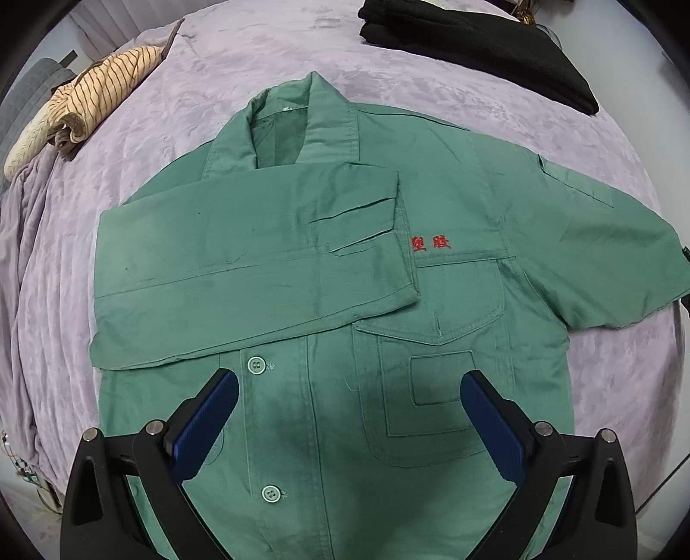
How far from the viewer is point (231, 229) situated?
0.737ft

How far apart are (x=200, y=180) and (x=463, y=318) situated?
0.289 meters

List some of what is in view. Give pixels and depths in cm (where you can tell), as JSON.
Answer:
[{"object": "folded black garment", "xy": [479, 47]}, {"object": "lilac plush bedspread", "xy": [268, 64]}, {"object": "striped cream garment", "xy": [82, 99]}, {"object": "green cotton work jacket", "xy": [327, 310], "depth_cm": 20.7}]

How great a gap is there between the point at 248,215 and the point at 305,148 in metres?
0.088

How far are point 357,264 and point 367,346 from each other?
0.214 ft

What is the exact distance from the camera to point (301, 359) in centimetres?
20.2

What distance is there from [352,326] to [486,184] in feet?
0.593

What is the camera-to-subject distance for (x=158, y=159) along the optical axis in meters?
0.261

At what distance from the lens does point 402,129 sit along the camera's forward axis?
227 mm

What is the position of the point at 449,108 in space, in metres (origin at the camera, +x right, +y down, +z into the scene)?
(0.117, -0.214, 0.236)

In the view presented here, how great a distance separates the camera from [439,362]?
195 millimetres

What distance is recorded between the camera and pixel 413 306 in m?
0.205

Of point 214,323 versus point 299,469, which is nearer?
point 299,469

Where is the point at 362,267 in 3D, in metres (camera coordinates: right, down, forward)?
(0.011, -0.021, 0.211)

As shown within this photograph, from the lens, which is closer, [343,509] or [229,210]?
[343,509]

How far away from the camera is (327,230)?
218 mm

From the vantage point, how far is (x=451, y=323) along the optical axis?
0.199 meters

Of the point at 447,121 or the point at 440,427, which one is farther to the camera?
the point at 447,121
